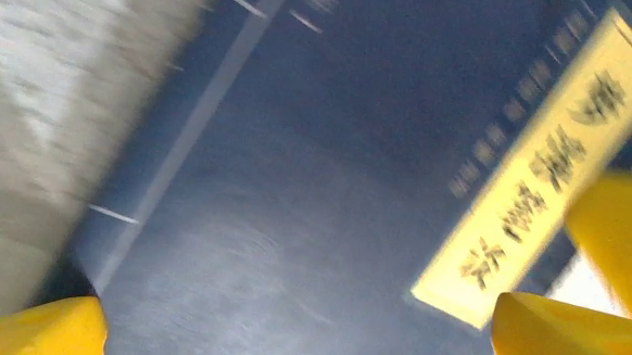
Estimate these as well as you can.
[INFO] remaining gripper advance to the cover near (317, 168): 0.9 in
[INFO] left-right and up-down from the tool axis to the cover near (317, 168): right: 0.2 in, up: 1.0 in
